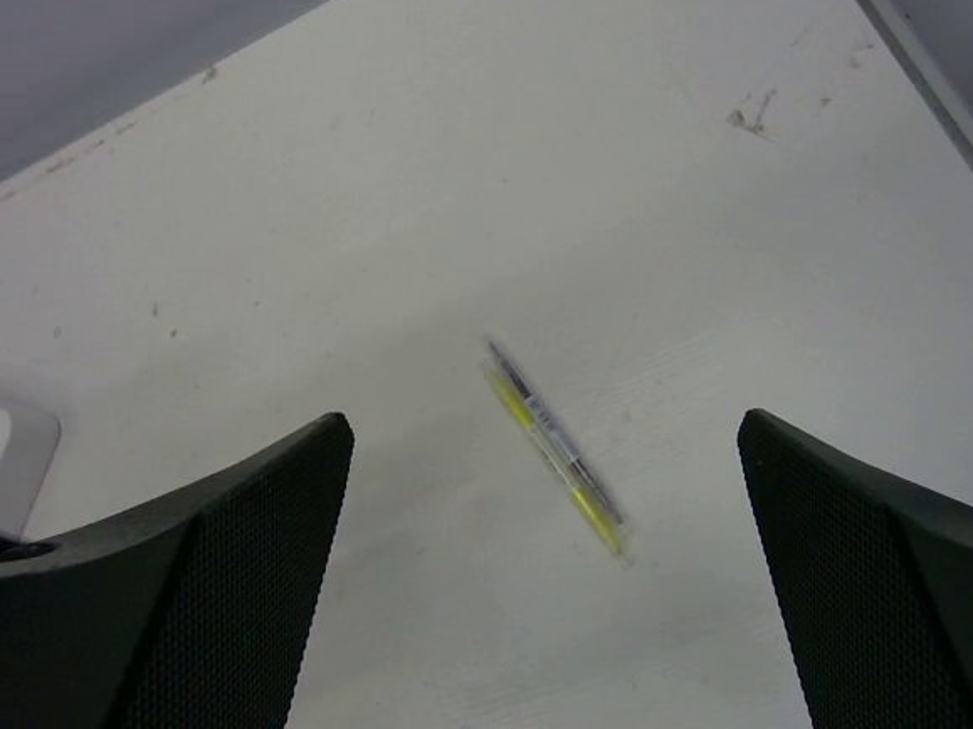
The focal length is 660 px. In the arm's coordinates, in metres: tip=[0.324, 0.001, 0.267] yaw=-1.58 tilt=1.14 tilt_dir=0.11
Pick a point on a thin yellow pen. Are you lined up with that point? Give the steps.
Thin yellow pen: at (589, 503)
Spot straight below the gripper: (656, 469)
Gap right in the picture ≈ -0.041 m
Gap up in the picture ≈ -0.019 m
Picture right, in the arm's axes = (cos(yaw), sin(yaw)) = (cos(-1.58), sin(-1.58)) = (-0.009, -1.000)
Picture up, in the arm's axes = (-sin(yaw), cos(yaw)) = (1.000, -0.009)
Move = gap right × picture right + gap up × picture up = -0.041 × (-0.009, -1.000) + (-0.019) × (1.000, -0.009) = (-0.019, 0.041) m
Target = tip + move = (0.324, 0.001) + (-0.019, 0.041) = (0.305, 0.042) m
Distance to move = √((-0.019)² + 0.041²) = 0.045 m
Lined up (within 0.02 m)? 0.045 ≥ 0.02, so no
